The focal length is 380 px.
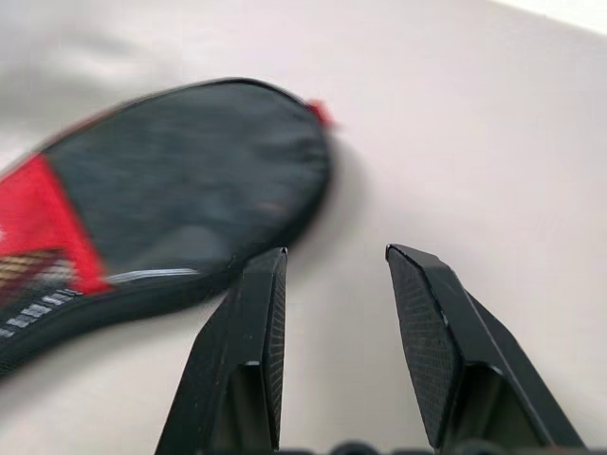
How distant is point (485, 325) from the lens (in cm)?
6.6

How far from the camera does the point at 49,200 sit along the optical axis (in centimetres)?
20.1

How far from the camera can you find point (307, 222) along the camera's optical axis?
7.60 inches

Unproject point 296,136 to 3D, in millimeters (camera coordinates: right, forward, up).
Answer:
(-1, 218, 53)

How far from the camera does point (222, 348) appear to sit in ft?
0.208

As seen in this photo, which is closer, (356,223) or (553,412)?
(553,412)

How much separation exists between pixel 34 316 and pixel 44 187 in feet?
0.272

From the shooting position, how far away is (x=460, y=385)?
6.0 centimetres

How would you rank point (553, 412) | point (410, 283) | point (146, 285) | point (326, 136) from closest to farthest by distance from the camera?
1. point (553, 412)
2. point (410, 283)
3. point (146, 285)
4. point (326, 136)

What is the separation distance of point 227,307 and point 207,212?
0.406ft

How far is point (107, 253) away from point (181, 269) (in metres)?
0.040

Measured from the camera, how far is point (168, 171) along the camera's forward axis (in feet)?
0.686

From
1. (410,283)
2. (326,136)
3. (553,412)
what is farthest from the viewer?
(326,136)

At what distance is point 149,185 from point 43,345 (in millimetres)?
91

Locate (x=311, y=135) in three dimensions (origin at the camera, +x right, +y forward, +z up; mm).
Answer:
(8, 220, 54)

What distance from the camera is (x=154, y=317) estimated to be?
171 mm

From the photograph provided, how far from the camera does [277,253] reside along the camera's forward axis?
0.092 metres

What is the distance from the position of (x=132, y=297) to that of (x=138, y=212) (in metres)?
0.048

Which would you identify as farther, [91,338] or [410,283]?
[91,338]

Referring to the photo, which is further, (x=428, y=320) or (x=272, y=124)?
(x=272, y=124)

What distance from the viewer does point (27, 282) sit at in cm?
16.9

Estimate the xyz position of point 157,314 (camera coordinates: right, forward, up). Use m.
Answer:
(-0.064, 0.169, -0.040)

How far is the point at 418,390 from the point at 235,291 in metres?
0.043
